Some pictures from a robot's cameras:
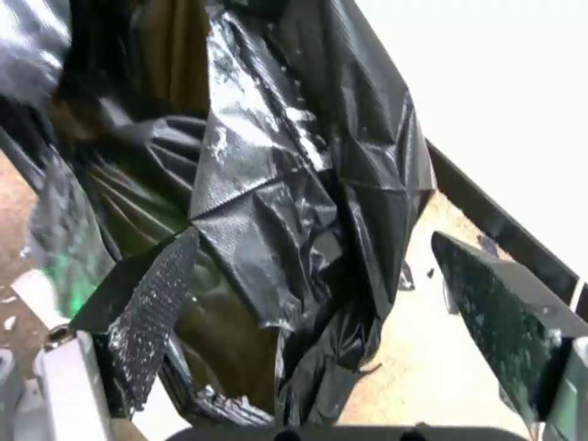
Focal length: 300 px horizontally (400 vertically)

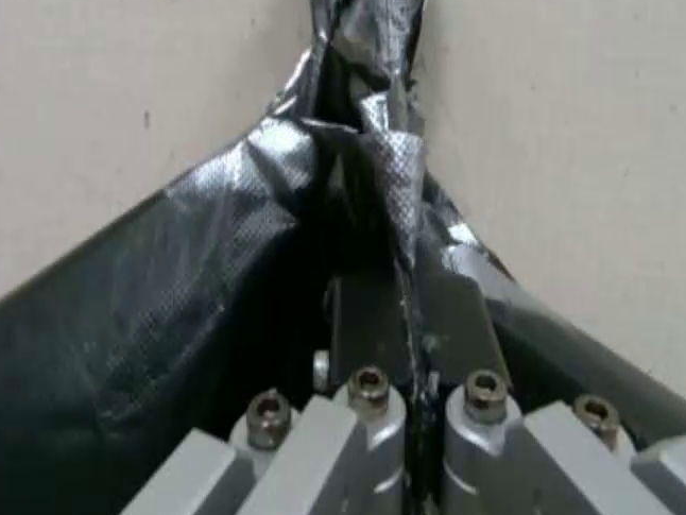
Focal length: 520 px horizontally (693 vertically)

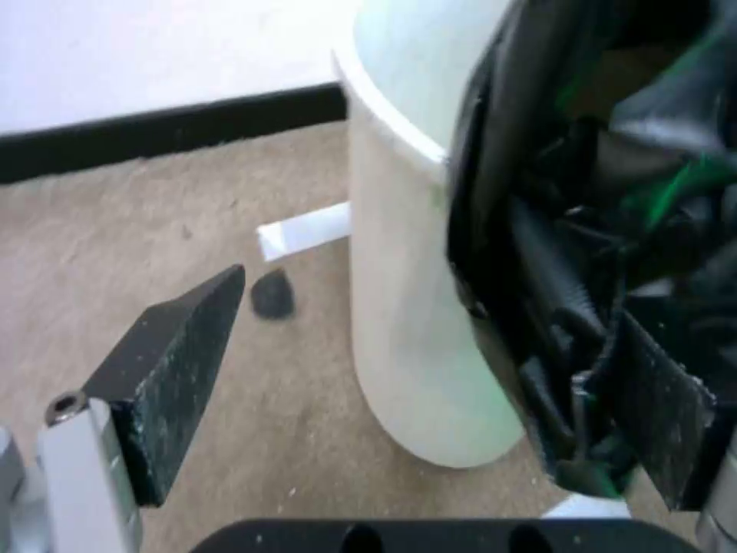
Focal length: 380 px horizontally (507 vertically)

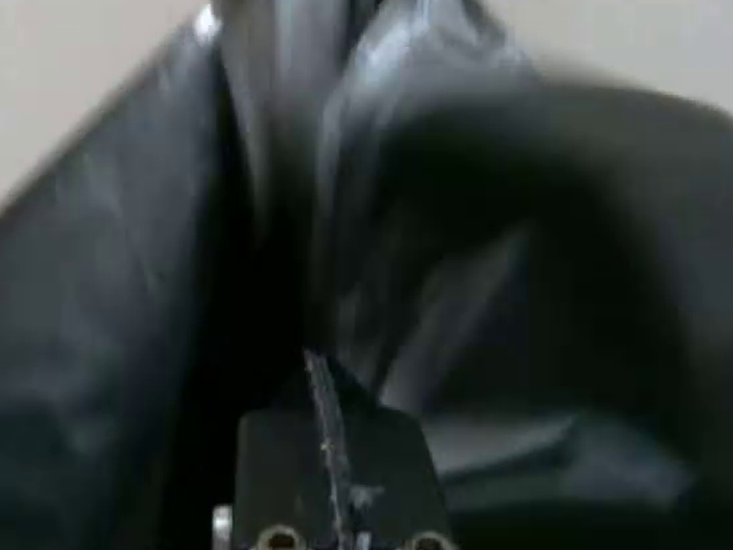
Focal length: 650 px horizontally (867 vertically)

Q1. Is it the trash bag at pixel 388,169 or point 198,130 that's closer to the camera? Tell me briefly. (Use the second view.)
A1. It's the trash bag at pixel 388,169.

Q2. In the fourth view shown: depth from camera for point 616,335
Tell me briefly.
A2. About 164 mm.

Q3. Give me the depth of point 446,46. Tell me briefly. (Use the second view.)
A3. That's 152 mm.

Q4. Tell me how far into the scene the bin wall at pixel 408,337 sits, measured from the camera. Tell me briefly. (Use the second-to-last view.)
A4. Roughly 280 mm from the viewpoint.

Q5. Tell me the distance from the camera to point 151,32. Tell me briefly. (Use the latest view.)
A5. Looks like 211 mm.

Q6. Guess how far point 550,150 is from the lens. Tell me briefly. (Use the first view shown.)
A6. 509 mm or so.

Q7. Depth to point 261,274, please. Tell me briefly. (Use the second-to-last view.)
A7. Its depth is about 466 mm.

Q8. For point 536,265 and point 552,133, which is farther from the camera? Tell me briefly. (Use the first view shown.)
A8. Point 536,265 is further away.

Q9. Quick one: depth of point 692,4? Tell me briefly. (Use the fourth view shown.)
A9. I'd say 191 mm.

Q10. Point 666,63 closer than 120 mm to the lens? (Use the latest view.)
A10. Nope

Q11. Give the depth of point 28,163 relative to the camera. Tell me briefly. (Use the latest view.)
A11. Roughly 217 mm.

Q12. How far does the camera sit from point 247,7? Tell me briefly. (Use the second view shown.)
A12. Around 161 mm.

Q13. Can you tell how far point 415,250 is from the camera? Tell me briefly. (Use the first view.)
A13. Approximately 541 mm.

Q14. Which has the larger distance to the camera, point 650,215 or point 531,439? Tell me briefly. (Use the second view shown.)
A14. Looks like point 650,215.

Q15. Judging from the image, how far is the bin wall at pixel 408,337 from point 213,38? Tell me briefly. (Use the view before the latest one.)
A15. They're about 437 mm apart.

